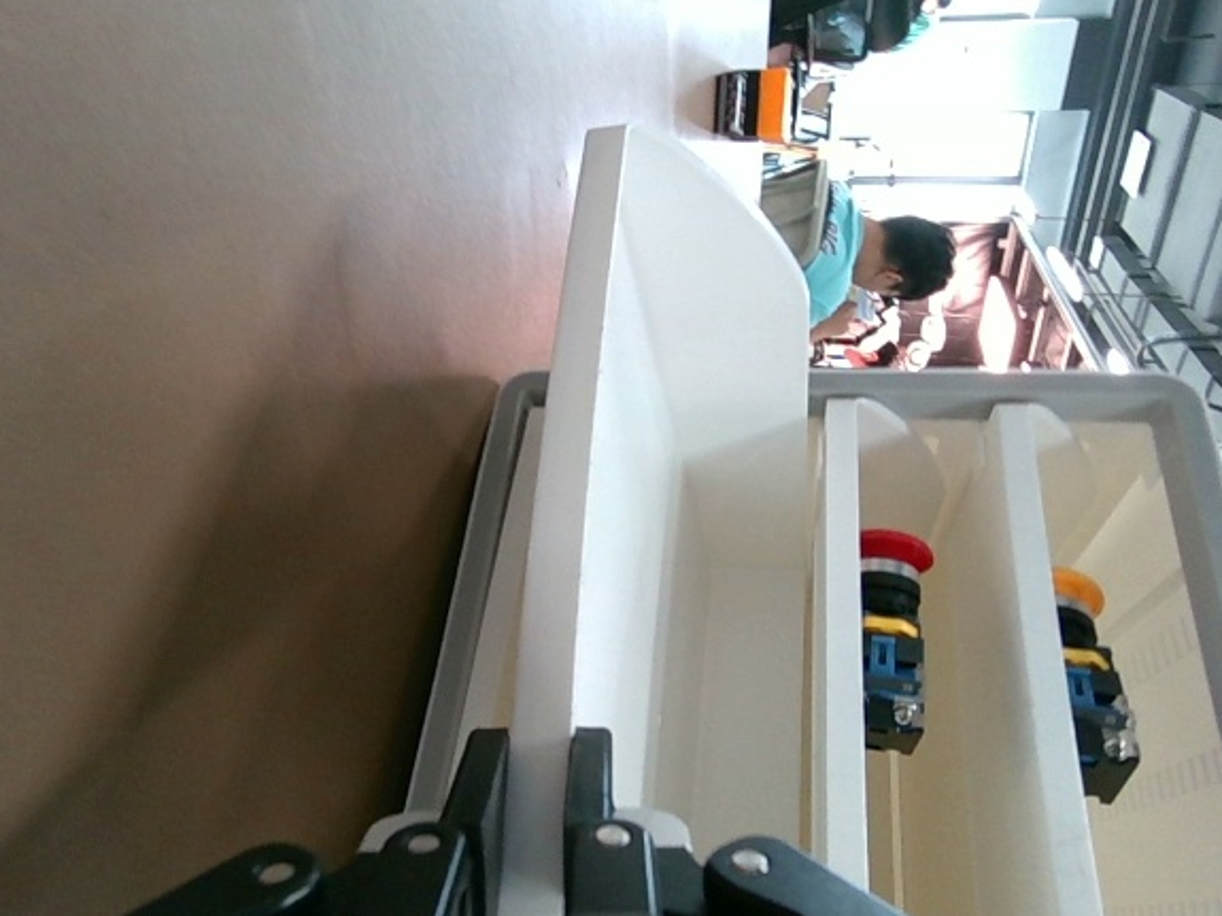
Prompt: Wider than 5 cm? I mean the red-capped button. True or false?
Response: false

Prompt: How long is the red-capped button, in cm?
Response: 8.3 cm

